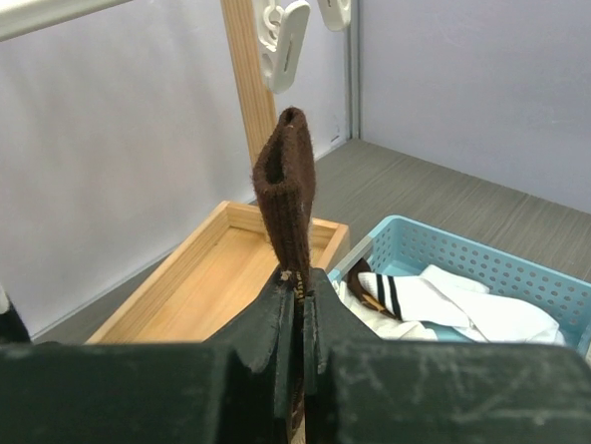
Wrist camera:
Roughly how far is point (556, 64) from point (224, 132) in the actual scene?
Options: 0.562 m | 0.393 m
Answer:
0.562 m
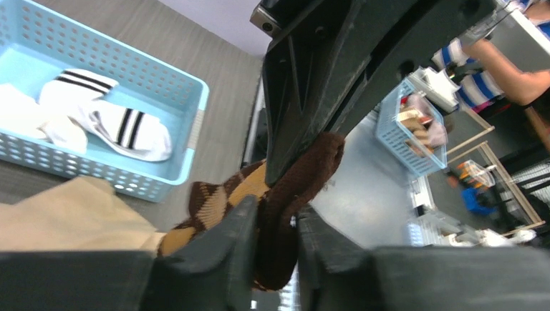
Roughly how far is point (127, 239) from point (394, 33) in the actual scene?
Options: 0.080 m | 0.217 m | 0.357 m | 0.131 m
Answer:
0.357 m
